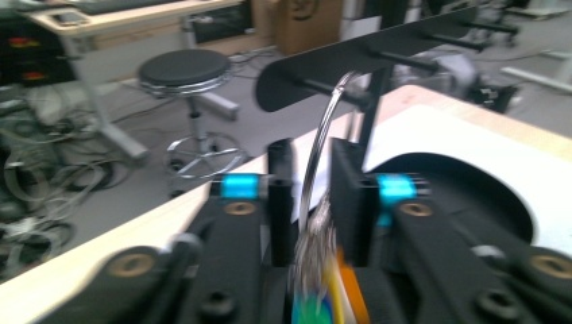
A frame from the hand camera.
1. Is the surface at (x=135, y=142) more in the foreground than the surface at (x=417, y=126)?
no
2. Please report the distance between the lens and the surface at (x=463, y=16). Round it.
9 inches
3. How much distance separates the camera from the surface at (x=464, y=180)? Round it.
14 inches
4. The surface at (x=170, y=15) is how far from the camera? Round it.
45 inches
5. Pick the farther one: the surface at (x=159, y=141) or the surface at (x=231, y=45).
the surface at (x=231, y=45)
